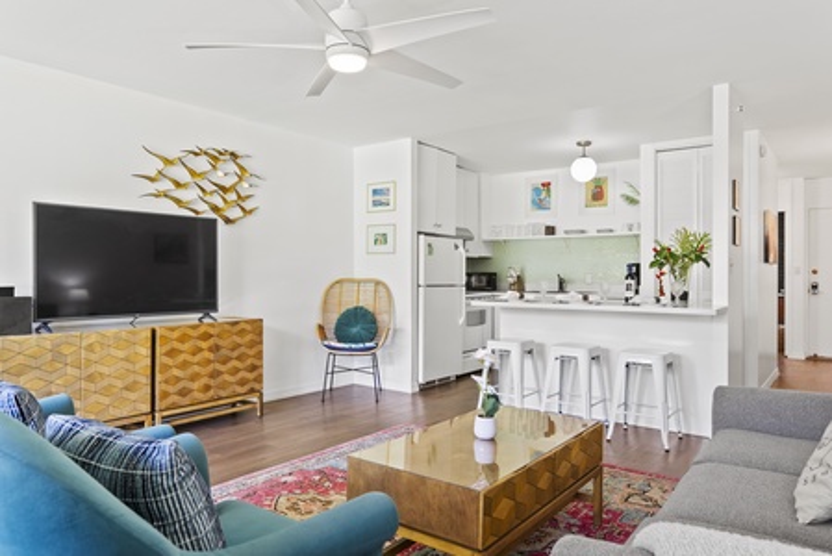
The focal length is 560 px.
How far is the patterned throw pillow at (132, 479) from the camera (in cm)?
117.8
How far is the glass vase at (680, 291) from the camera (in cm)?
425.8
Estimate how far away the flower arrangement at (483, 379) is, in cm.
248.8
